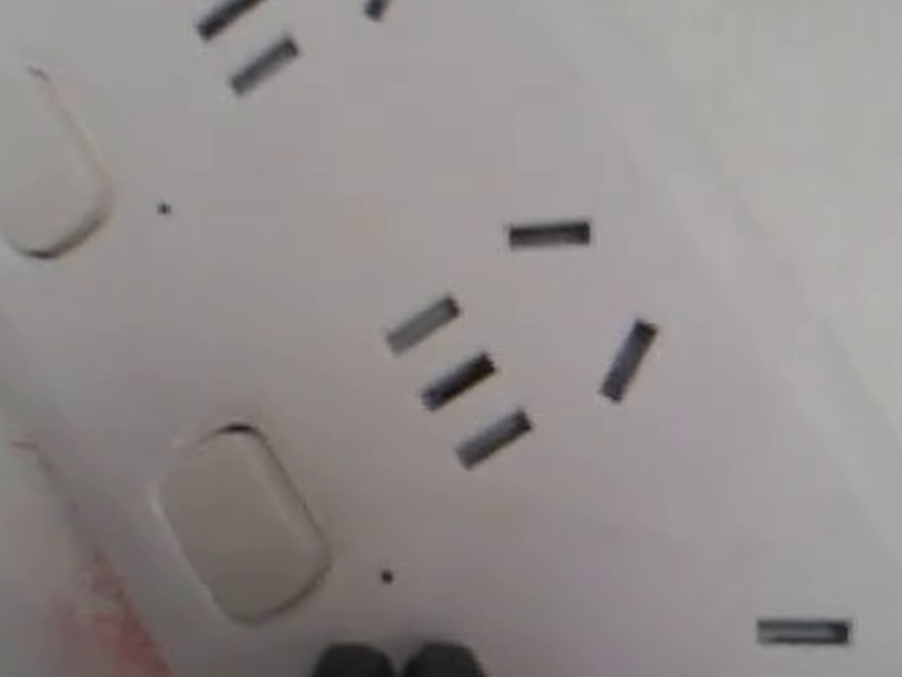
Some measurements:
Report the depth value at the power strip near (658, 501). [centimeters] roughly 12.3 centimeters
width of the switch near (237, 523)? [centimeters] roughly 1.3 centimeters
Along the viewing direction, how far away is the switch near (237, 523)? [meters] roughly 0.133 meters
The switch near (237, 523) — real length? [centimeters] roughly 1.9 centimeters
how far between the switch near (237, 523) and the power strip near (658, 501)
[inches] roughly 1.6 inches
